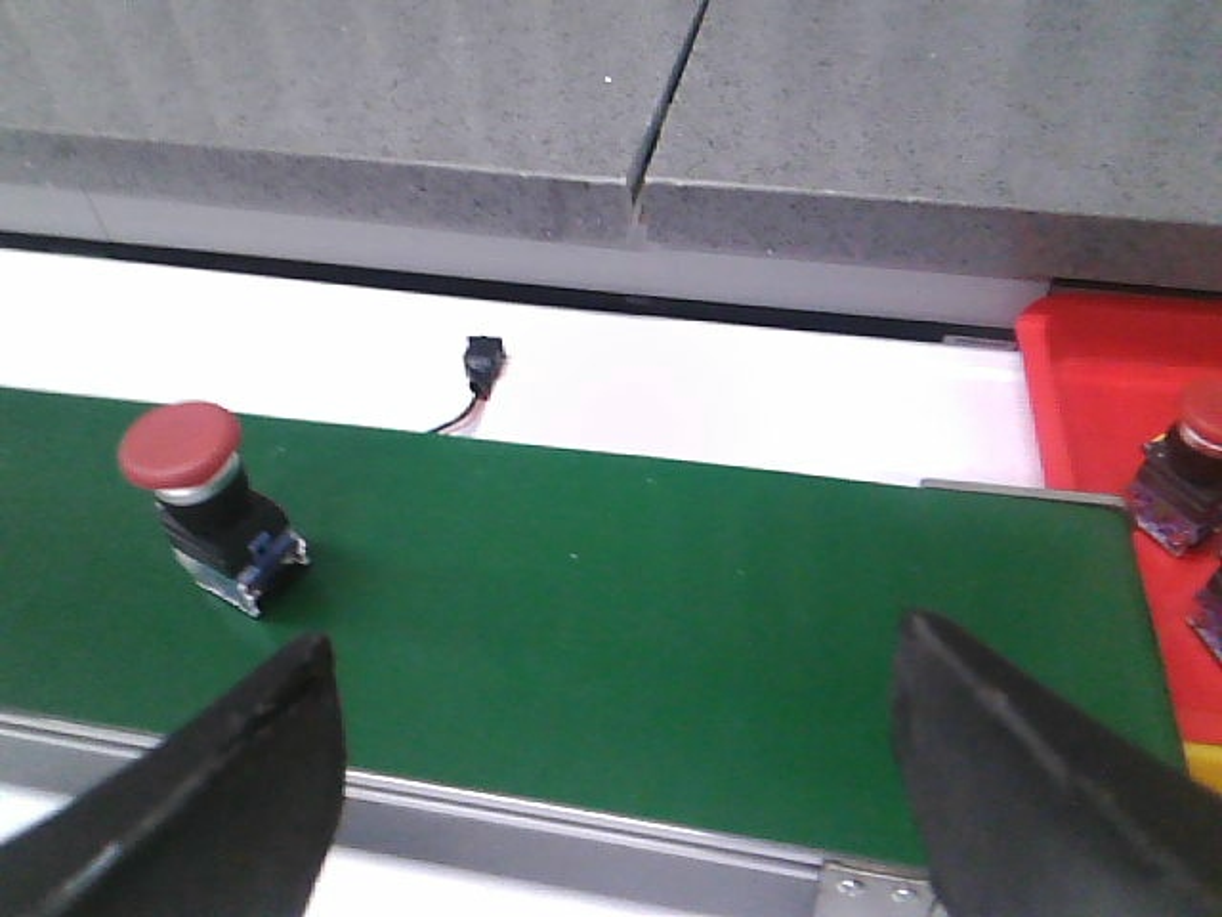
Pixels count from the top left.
1. Quick one: is the red button seen at x=180, y=444 under 6.6 centimeters wide? Return a boolean.
True
2. In terms of depth, which comes first from the camera: the red tray or the red button seen at x=180, y=444?
The red button.
